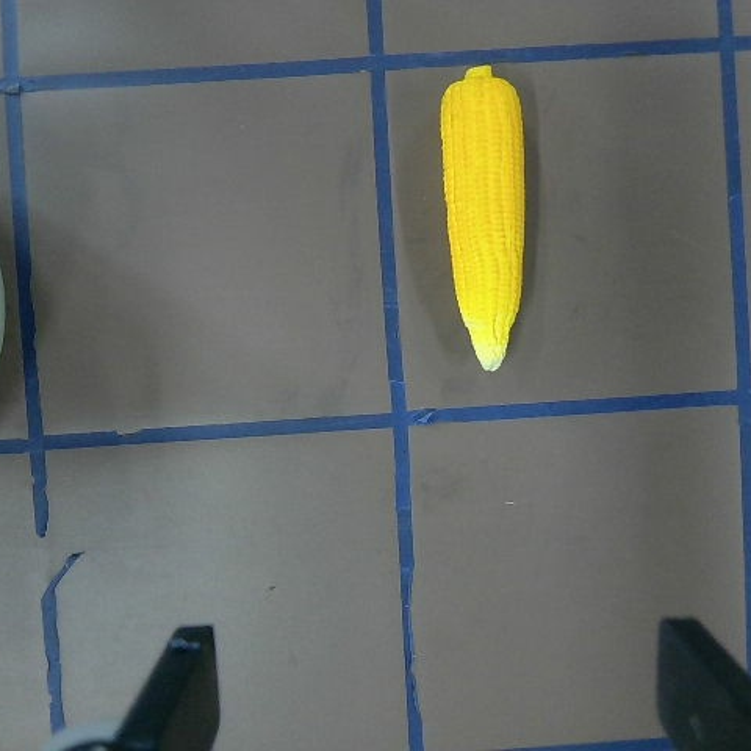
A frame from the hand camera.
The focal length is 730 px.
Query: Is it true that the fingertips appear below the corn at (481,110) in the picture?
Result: Yes.
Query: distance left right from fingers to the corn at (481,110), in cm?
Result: About 4.7 centimetres right, I think.
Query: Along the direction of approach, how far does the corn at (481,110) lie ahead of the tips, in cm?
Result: That'd be 30.3 centimetres.
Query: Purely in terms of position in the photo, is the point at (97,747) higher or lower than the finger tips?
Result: The point at (97,747) is lower in the photo.
